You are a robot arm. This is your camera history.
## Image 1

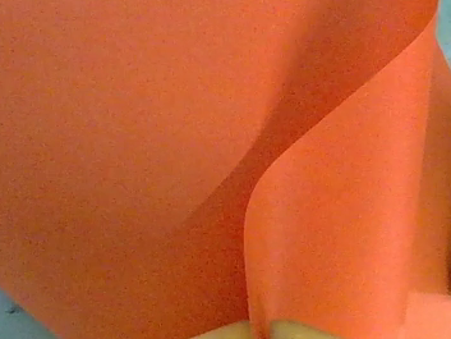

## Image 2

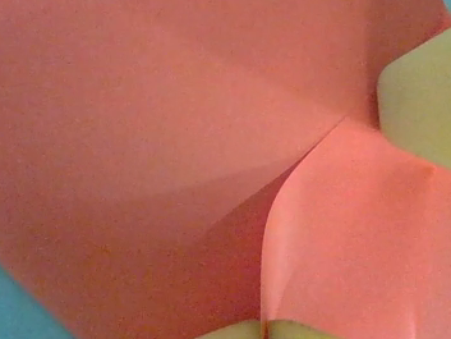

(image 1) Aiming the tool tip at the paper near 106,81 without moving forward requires 3 centimetres to the left and 4 centimetres up.
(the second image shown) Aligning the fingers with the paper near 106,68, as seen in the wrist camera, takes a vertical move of 5 centimetres up.
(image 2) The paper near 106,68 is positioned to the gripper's left.
